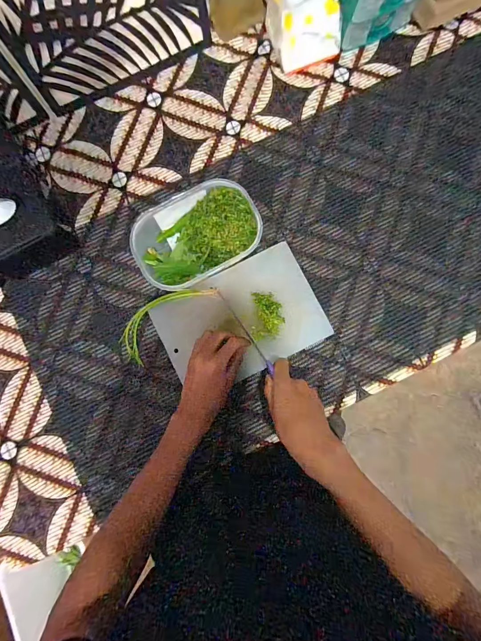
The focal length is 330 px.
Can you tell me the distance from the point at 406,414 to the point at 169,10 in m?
1.486

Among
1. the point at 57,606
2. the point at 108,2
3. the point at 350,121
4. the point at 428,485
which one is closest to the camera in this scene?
the point at 57,606

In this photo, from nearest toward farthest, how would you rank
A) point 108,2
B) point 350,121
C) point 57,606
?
1. point 57,606
2. point 108,2
3. point 350,121

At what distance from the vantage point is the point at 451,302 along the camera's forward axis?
53.0 centimetres

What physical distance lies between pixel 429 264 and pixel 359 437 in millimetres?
1051

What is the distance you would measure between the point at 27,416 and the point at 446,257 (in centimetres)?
71.5

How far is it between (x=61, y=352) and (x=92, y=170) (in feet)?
1.024

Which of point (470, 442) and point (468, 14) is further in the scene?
point (470, 442)

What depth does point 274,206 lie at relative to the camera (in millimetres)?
552

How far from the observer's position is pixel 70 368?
0.530 m

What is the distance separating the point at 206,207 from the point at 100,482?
0.453 m

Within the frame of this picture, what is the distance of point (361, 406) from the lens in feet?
4.622

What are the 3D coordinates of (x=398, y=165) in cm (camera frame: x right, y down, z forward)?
(26.6, -26.2, 56.0)

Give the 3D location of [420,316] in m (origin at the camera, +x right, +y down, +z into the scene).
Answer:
(0.286, -0.006, 0.529)

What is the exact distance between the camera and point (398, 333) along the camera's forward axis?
52.5 centimetres

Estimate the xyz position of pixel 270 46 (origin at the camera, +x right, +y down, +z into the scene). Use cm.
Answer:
(5.3, -48.1, 58.5)

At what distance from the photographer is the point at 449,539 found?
137.0 cm

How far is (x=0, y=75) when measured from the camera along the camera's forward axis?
19.61 inches

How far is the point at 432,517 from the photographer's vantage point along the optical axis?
4.458 ft

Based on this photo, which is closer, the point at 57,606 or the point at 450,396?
the point at 57,606

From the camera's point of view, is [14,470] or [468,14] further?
[468,14]

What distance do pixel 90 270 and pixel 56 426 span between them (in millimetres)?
254

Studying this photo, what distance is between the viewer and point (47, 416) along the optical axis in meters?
0.523
